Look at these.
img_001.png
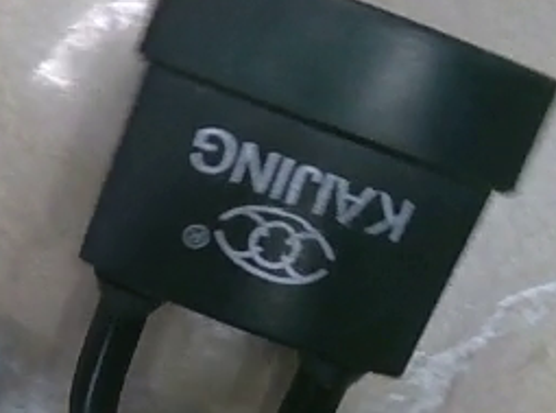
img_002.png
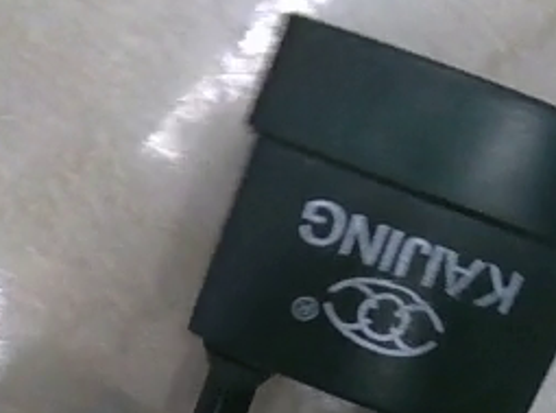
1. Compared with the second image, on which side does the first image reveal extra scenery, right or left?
right
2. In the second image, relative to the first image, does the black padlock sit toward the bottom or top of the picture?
bottom
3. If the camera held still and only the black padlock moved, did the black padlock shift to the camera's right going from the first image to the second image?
yes
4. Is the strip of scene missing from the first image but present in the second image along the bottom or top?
top
